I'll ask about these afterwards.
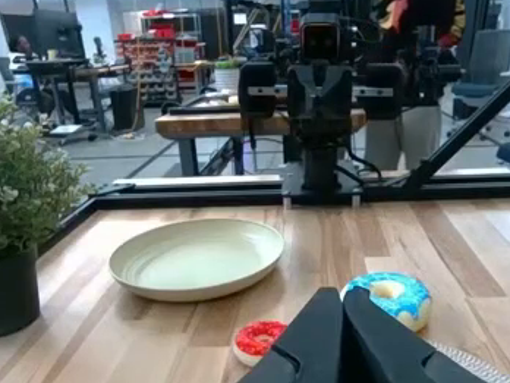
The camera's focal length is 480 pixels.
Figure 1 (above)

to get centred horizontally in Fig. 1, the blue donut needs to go left.
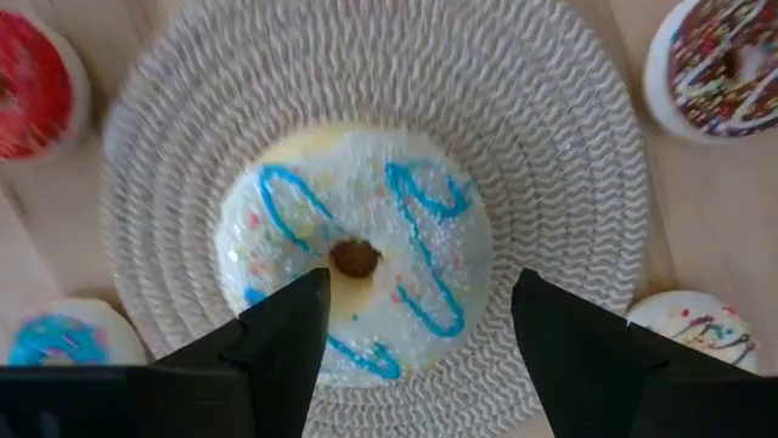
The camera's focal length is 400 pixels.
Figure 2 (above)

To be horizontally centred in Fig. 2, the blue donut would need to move right.
